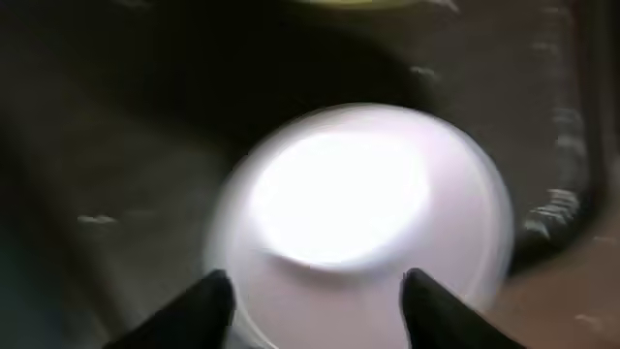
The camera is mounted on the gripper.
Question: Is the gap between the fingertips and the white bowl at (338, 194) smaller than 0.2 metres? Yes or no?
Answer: Yes.

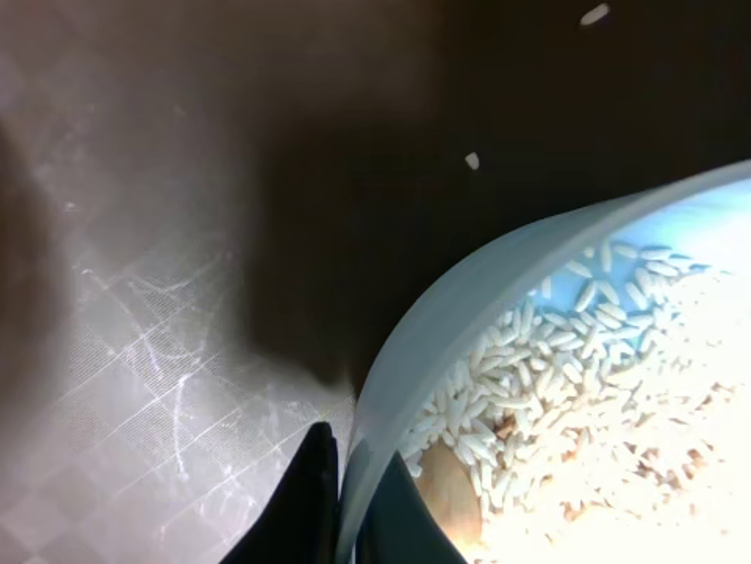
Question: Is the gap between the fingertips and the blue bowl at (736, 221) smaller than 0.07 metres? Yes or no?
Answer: No.

